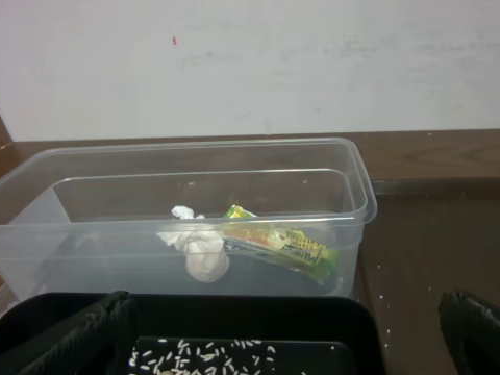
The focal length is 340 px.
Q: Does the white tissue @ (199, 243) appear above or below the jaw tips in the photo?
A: above
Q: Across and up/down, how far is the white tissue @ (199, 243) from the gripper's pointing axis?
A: left by 6.1 cm, then down by 6.9 cm
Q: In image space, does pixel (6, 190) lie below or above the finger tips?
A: above
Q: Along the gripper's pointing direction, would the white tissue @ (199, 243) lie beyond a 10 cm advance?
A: yep
